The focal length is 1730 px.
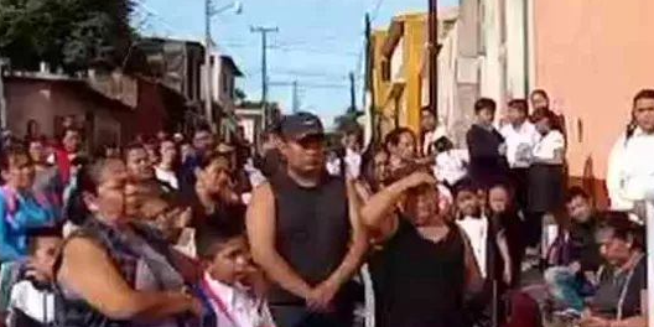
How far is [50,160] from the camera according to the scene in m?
12.4

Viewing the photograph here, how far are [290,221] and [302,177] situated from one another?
0.20 meters

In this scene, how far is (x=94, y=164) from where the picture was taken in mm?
6321

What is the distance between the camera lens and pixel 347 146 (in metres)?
20.3

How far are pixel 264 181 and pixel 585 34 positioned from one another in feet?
30.2

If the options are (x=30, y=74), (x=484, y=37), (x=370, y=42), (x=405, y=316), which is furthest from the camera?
(x=370, y=42)

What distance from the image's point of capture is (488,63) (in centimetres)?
2881

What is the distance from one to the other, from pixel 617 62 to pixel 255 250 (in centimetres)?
788

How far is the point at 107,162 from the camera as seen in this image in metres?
6.01

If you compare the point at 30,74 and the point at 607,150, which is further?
the point at 30,74

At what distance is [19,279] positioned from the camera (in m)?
7.20

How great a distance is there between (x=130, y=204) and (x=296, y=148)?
4.79ft

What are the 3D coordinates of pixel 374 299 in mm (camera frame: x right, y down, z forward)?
(227, 646, 8237)

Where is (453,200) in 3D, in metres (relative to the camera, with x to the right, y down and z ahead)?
(0.80, 0.23, 10.86)

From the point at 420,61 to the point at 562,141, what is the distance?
30.4 metres

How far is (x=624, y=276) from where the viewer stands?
7.47 m

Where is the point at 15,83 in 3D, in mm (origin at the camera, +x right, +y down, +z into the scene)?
(-7992, -2041, 45187)

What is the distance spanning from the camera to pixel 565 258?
13.0 m

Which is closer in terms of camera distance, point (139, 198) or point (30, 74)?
point (139, 198)

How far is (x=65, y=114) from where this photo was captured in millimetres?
44167

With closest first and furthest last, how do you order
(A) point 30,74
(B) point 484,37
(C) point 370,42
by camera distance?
(B) point 484,37 < (A) point 30,74 < (C) point 370,42

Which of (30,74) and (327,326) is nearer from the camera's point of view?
(327,326)

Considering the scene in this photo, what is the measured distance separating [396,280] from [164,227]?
1.26m
